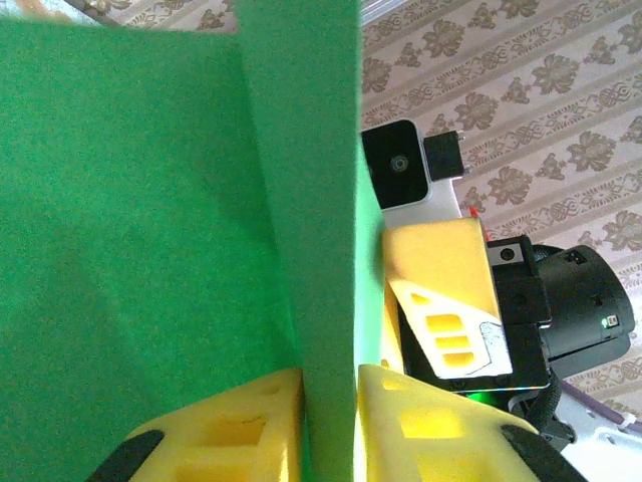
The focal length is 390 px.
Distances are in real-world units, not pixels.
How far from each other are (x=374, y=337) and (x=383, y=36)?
2.361 feet

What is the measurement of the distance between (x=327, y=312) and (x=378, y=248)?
0.132 feet

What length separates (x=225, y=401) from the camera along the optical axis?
7.4 cm

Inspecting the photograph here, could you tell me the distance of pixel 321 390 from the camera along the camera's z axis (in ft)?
0.27

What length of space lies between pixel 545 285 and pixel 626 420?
16.4cm

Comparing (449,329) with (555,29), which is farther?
(555,29)

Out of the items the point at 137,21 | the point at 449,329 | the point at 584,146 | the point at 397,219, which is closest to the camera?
the point at 449,329

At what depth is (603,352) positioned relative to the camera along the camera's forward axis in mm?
232

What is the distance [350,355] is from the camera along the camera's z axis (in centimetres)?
7.6

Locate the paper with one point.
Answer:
(149, 201)

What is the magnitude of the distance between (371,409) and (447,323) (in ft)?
0.17

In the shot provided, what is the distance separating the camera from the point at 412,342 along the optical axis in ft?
0.54

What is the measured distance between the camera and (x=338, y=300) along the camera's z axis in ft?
0.23

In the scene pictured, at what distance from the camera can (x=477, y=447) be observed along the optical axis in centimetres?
5.8

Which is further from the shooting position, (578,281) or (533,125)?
(533,125)

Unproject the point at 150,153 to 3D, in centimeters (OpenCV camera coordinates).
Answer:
(-4.2, -2.2, 9.5)

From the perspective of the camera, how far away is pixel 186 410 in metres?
0.07

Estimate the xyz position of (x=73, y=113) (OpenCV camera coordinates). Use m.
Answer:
(-0.059, -0.030, 0.092)
